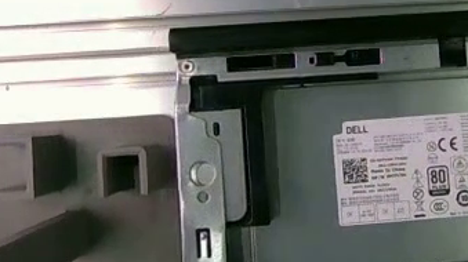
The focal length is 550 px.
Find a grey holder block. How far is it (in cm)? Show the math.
Pixel: (49, 163)
Opposite edges: (24, 139), (31, 199)
Size in pixels = sqrt((31 - 24)^2 + (199 - 139)^2) = 60 px
Physical size: about 3.7 cm
Distance = focal length * physical size / size in pixels = 550 * 3.7 / 60 = 33.9 cm
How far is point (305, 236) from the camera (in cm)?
22.3
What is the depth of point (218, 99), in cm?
21.3
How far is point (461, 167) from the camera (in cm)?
22.5
